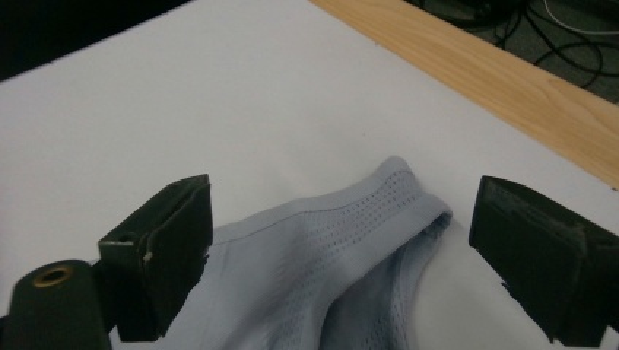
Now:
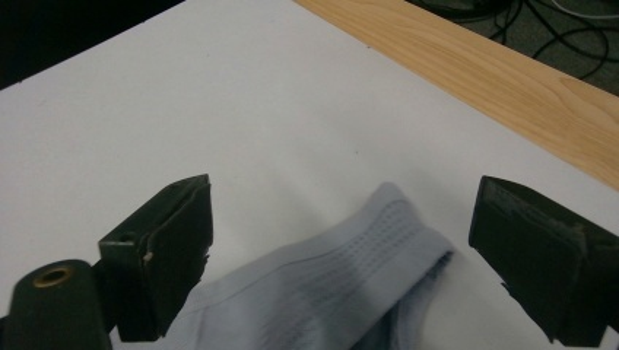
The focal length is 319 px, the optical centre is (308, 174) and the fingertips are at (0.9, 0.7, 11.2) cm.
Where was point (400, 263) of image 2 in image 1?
[402, 219]
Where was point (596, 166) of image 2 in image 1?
[577, 156]
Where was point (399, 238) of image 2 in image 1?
[402, 200]
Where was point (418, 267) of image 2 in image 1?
[417, 223]
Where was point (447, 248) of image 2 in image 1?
[444, 210]
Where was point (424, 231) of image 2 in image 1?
[424, 196]
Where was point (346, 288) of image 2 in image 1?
[353, 235]
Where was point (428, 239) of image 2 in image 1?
[428, 203]
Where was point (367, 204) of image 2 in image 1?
[375, 172]
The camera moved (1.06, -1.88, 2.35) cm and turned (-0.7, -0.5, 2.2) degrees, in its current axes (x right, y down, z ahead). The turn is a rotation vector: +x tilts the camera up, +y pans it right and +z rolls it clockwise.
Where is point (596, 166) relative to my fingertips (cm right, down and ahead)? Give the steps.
Match in image 1: (577, 156)
Lens distortion: small
Without the rotation = (577, 156) rotated by (0.7, 0.5, -2.2) degrees = (581, 141)
Shift in y = 141 - 166 = -25 px
Pixels from centre = 141 - 174 = -33 px
Depth = (focal length * move down - pixels from centre * move ahead) / shift = (319 * (-1.88) - (-33) * 2.35) / (-25) = (-599.72 - (-77.55)) / (-25) = -522.17 / (-25) = 20.9 cm
Right of the camera ≈ 19.1 cm
Down from the camera ≈ -0.5 cm
From the fingertips = (right, down, depth) - fingertips = (19.1, -0.5, 20.9) - (0.9, 0.7, 11.2) = (18.2, -1.2, 9.7) cm
Would closing now pinch that exact spot? no
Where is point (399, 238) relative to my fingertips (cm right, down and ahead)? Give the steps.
Match in image 1: (402, 200)
Lens distortion: small
Without the rotation = (402, 200) rotated by (0.7, 0.5, -2.2) degrees = (406, 192)
Shift in y = 192 - 238 = -46 px
Pixels from centre = 192 - 174 = 18 px
Depth = (focal length * move down - pixels from centre * move ahead) / shift = (319 * (-1.88) - 18 * 2.35) / (-46) = (-599.72 - 42.3) / (-46) = -642.02 / (-46) = 14.0 cm
Right of the camera = (x - centre x) * depth / focal length = (399 - 308) * 14.0 / 319 = 4.0 cm
Down from the camera = (y - centre y) * depth / focal length = (238 - 174) * 14.0 / 319 = 2.8 cm
From the fingertips = (right, down, depth) - fingertips = (4.0, 2.8, 14.0) - (0.9, 0.7, 11.2) = (3.1, 2.1, 2.8) cm
Would closing now pinch that exact spot? no
